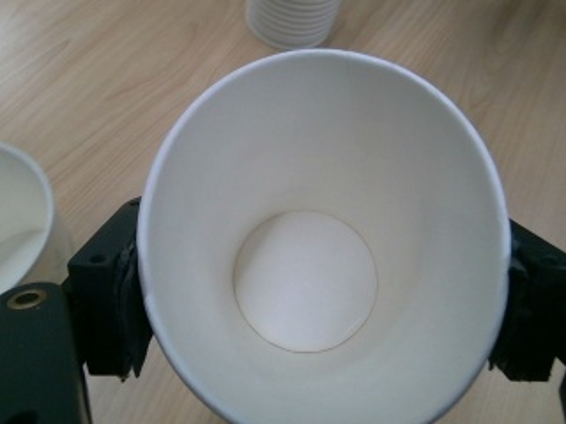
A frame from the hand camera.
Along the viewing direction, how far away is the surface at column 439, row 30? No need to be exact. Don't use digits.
thirty-five centimetres
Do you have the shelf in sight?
no
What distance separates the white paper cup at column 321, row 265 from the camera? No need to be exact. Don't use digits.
thirteen centimetres
